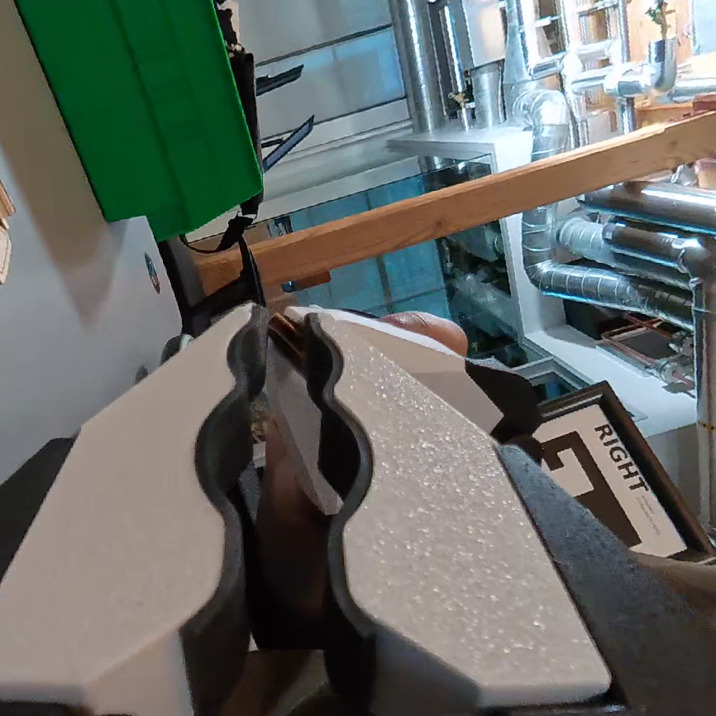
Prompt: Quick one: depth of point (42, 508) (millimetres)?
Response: 80mm.

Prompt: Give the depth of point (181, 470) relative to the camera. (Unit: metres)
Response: 0.088m.

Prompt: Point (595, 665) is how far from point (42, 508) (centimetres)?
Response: 6.5cm.

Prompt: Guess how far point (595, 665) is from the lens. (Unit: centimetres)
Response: 6.8cm.

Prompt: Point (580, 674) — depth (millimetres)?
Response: 67mm.

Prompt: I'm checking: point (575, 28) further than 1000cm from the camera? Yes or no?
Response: No.

